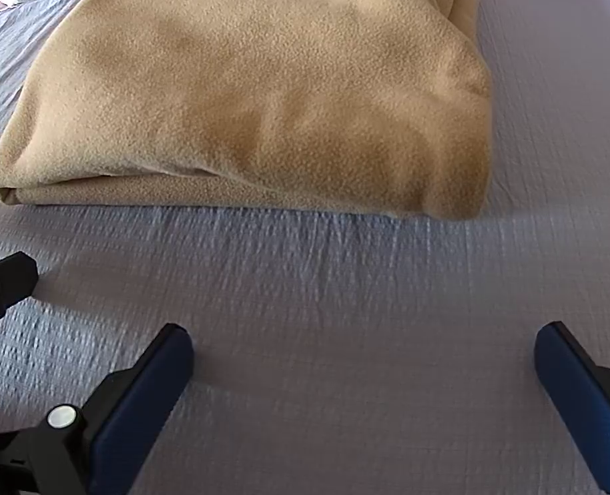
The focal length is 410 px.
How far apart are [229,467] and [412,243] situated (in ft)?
0.286

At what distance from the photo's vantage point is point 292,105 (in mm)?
109

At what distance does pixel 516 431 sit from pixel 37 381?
152 mm

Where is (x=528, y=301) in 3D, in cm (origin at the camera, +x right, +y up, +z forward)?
(6.7, -1.8, 11.1)

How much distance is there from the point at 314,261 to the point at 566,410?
0.085 m

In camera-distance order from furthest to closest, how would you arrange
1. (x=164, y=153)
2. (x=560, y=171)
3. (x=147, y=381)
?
(x=560, y=171), (x=164, y=153), (x=147, y=381)

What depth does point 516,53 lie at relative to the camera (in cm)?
18.0

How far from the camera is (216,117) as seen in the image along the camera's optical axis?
4.27 inches

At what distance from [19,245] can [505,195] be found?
199 mm

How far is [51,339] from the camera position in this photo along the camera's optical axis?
124mm

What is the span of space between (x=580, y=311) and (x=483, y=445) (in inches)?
2.12

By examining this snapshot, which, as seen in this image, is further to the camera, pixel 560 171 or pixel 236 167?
pixel 560 171

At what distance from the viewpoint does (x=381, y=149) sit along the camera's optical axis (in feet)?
0.321

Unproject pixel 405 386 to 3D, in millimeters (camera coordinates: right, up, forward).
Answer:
(26, -38, 105)

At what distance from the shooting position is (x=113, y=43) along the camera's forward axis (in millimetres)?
134

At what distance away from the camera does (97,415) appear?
74 mm

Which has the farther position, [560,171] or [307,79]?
[560,171]

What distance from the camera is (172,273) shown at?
0.132m

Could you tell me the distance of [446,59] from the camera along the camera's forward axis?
111mm

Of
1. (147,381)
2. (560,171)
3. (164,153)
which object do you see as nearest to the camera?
(147,381)

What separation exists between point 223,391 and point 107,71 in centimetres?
11.5

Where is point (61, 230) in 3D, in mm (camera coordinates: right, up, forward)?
(-102, 5, 149)

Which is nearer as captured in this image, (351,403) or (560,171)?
(351,403)
